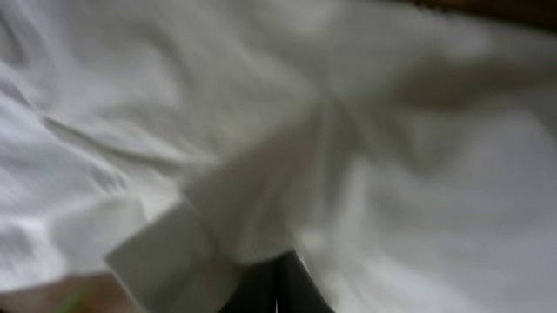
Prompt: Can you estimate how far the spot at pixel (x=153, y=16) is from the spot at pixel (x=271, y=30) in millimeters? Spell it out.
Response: fifty-nine millimetres

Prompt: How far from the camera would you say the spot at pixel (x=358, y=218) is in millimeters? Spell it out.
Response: one hundred thirty-eight millimetres

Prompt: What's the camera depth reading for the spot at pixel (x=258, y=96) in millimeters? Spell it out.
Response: one hundred thirty-six millimetres

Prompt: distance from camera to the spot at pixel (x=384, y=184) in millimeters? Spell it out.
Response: one hundred thirty-one millimetres

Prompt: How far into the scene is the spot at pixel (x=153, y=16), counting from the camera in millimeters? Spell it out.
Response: one hundred thirty-seven millimetres

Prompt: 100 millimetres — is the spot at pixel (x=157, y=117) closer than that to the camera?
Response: no

